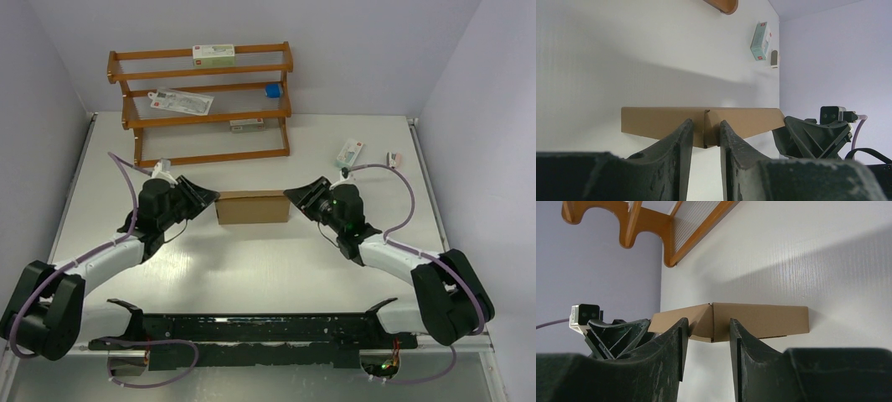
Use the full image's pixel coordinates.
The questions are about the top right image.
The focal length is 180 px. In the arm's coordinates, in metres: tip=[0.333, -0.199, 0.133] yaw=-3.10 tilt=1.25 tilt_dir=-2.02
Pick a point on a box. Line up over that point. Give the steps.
Box: pixel (658, 121)
Spot straight below the gripper: (705, 122)
Gap right in the image ~ -0.003 m
Gap up in the image ~ 0.000 m
Image right, in the arm's axes = (cos(yaw), sin(yaw)) = (cos(-3.10), sin(-3.10)) = (-0.999, -0.042)
Image up, in the arm's axes = (-sin(yaw), cos(yaw)) = (0.042, -0.999)
Move = gap right * image right + gap up * image up = -0.003 * (-0.999, -0.042) + 0.000 * (0.042, -0.999) = (0.003, 0.000) m
New position = tip + move = (0.333, -0.199) + (0.003, 0.000) = (0.336, -0.199) m
Length of the move = sqrt(0.003**2 + 0.000**2) = 0.003 m
Already lined up (within 0.02 m)? 0.003 < 0.02, so yes
